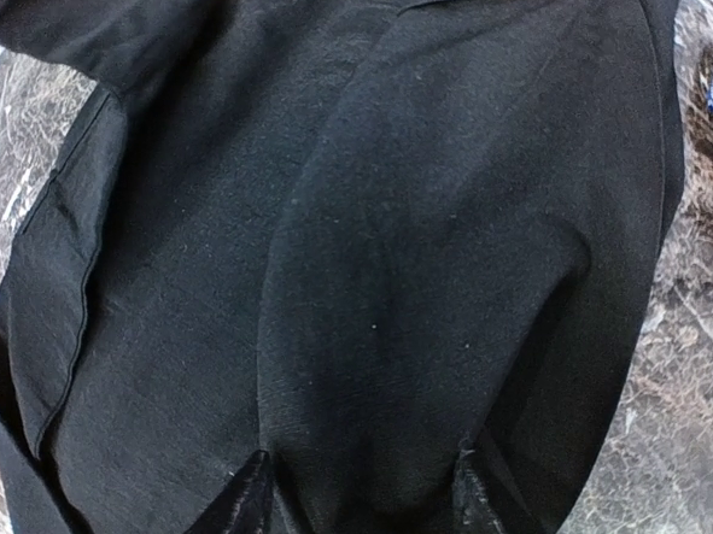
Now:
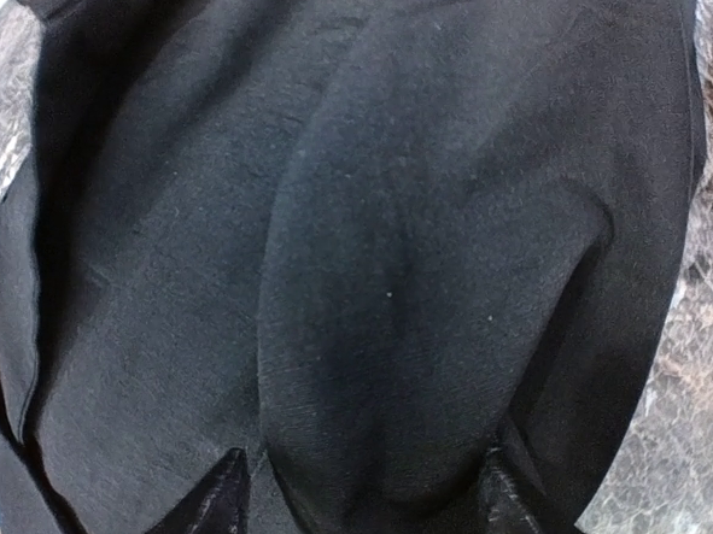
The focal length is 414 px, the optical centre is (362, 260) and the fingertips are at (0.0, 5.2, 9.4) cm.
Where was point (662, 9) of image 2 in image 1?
[636, 44]
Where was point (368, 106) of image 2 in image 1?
[354, 156]
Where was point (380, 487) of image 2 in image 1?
[368, 499]
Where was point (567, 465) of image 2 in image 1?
[547, 480]
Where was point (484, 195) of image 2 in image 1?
[464, 233]
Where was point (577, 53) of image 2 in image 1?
[552, 93]
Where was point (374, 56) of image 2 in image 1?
[359, 107]
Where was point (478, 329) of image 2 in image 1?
[456, 356]
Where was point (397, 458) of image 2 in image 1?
[383, 473]
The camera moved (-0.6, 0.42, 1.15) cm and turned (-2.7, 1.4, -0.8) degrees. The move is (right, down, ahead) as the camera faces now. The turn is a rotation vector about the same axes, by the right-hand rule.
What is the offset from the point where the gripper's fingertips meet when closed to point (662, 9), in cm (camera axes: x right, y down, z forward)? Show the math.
Match in image 1: (636, 44)
Lens distortion: too large to triangulate
Estimated depth ≈ 8.8 cm
Right of the camera ≈ 9.4 cm
Down from the camera ≈ -7.8 cm
Offset = (right, down, depth) − fingertips = (9.4, -7.8, 8.8) − (0.0, 5.2, 9.4) = (9.4, -13.0, -0.6) cm
Would the fingertips close on that exact spot? no
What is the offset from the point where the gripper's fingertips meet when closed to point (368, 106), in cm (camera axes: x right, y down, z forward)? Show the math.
Match in image 1: (354, 156)
Lens distortion: too large to triangulate
Estimated depth ≈ 9.8 cm
Right of the camera ≈ 0.2 cm
Down from the camera ≈ -3.8 cm
Offset = (right, down, depth) − fingertips = (0.2, -3.8, 9.8) − (0.0, 5.2, 9.4) = (0.2, -9.0, 0.4) cm
Would the fingertips close on that exact spot? no
